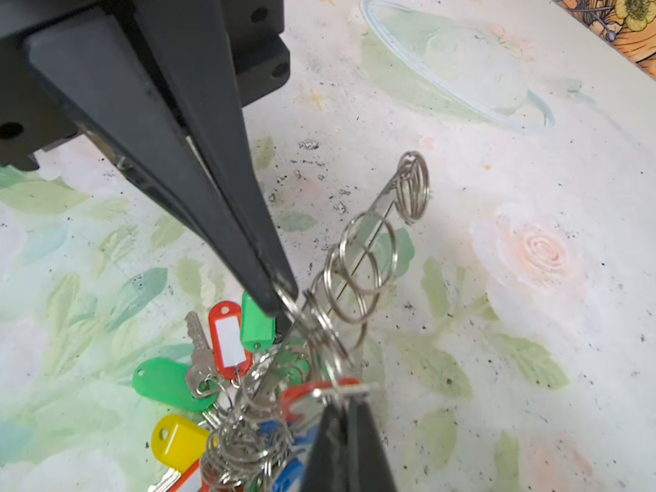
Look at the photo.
Q: Turning the photo 90 degrees so its left edge becomes the bottom, would the yellow plastic tag at <177, 441> be above or below the gripper?
A: below
Q: After a pan to centre the green plastic tag at <160, 376> that goes twice as far as needed, on which side of centre does the green plastic tag at <160, 376> end up, right or left?
A: right
